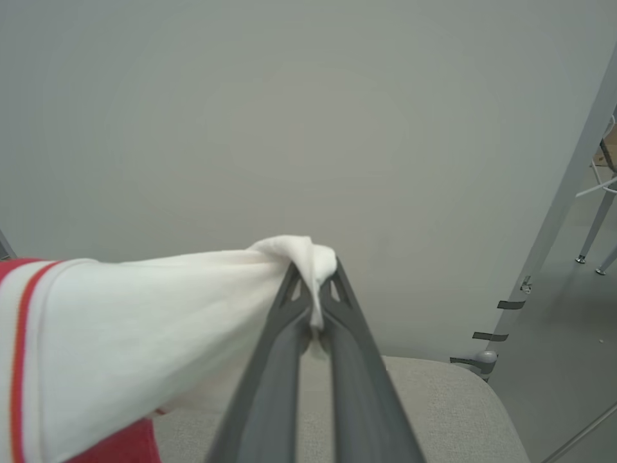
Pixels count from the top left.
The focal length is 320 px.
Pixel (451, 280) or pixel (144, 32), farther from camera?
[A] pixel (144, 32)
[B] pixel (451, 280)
B
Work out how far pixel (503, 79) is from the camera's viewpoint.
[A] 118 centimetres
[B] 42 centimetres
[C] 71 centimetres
B
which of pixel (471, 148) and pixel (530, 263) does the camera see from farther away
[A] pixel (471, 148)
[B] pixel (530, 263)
B
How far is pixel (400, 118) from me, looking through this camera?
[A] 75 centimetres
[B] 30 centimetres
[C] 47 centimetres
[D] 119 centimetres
C
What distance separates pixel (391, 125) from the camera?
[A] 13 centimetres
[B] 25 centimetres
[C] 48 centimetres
C
